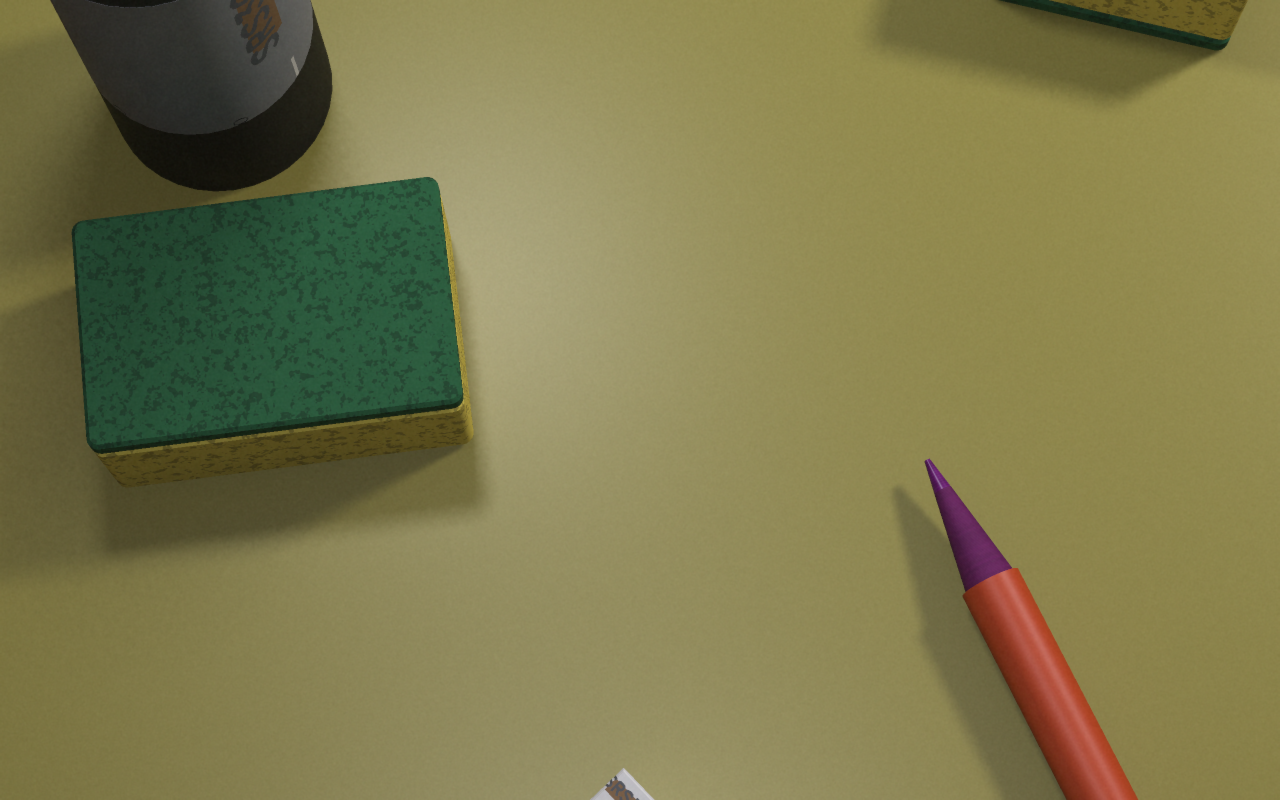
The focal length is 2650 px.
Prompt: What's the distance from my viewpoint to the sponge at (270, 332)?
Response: The sponge at (270, 332) sits about 66.2 cm away.

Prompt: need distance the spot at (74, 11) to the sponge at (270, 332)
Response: Somewhere around 9.4 cm.

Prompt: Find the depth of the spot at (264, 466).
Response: Estimated at 68.7 cm.

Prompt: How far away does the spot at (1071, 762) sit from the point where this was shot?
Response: Roughly 65.2 cm.

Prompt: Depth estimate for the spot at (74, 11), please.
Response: I'd say 61.8 cm.

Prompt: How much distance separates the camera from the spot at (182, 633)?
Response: About 68.0 cm from the camera.

